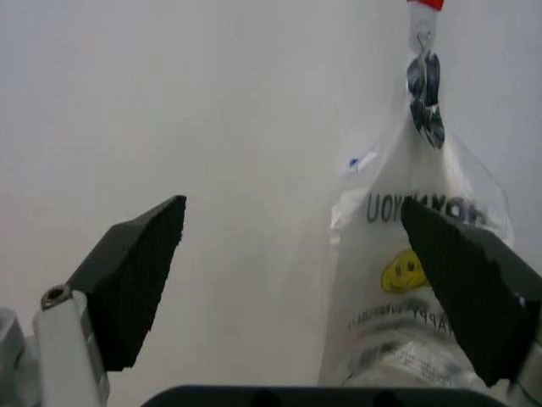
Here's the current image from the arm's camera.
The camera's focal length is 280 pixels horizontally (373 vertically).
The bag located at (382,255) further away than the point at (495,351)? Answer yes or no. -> Yes
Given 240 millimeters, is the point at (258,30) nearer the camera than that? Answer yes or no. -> No
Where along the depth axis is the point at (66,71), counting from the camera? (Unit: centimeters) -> 37.5 centimeters
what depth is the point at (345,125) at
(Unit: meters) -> 0.422 meters
